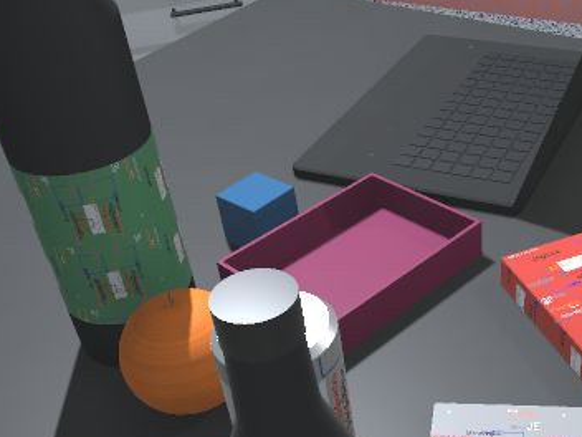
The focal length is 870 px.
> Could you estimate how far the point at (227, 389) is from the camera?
45.3 centimeters.
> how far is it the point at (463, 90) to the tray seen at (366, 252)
28.4 centimeters.
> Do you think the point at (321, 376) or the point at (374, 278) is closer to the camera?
The point at (321, 376).
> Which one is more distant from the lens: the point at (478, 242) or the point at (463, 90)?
The point at (463, 90).
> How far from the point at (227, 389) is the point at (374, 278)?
24.1 centimeters.
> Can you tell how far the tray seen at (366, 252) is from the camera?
70.1 centimeters.
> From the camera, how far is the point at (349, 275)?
67.8 centimeters.
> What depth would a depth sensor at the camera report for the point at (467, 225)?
67.5 centimeters.
